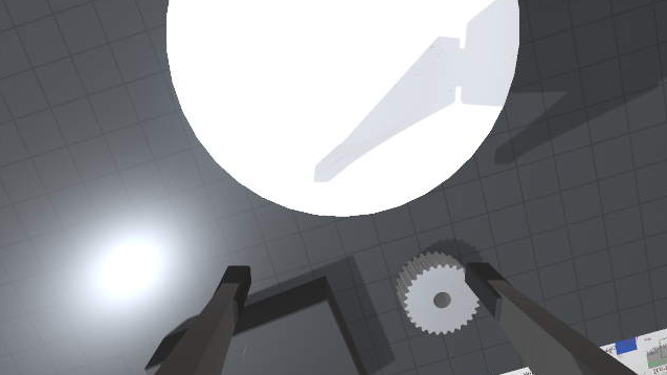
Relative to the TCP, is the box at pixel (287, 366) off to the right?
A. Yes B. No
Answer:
B
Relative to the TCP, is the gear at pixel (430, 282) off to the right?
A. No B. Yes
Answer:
B
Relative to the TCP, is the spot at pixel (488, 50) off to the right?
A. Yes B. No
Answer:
A
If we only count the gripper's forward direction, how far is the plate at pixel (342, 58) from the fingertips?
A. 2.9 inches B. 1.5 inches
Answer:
A
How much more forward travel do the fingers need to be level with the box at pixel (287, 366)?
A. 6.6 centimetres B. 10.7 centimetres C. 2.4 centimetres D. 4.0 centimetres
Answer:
D
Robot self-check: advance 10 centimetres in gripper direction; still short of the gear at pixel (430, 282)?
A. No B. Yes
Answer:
A
